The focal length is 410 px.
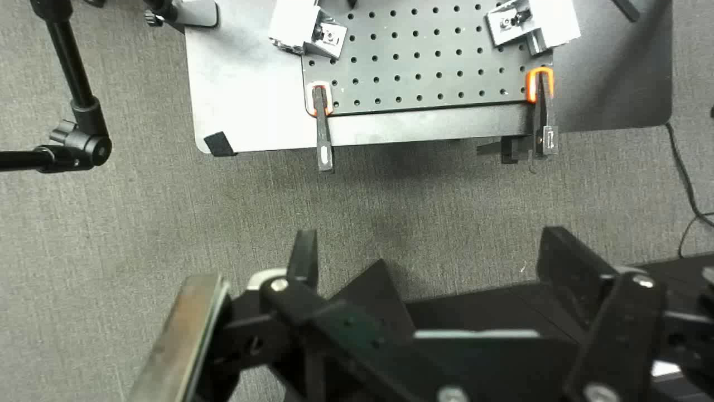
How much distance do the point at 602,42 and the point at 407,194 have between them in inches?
32.12

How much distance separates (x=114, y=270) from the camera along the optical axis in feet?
4.317

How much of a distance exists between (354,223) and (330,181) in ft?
0.503

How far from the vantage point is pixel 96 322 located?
4.372 feet

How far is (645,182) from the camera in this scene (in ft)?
4.357

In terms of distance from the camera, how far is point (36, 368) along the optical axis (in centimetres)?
134.4

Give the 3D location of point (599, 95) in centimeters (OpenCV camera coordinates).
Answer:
(31.7, -14.1, 54.1)

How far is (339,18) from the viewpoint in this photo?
512mm

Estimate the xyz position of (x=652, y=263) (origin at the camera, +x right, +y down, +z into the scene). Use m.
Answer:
(0.961, 0.200, 1.344)

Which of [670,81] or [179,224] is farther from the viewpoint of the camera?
[179,224]

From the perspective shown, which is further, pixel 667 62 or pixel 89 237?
pixel 89 237

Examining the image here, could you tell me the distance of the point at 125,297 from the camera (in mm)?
1326

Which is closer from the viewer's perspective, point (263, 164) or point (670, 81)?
point (670, 81)

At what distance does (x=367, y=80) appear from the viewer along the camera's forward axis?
520mm

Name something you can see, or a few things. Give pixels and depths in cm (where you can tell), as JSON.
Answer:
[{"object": "low platform", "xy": [413, 125], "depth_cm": 53.7}, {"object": "door", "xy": [379, 296]}]

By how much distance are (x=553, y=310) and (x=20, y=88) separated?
1.678 metres

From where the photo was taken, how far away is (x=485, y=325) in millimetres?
1041

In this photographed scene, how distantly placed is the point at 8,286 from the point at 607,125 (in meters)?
1.688
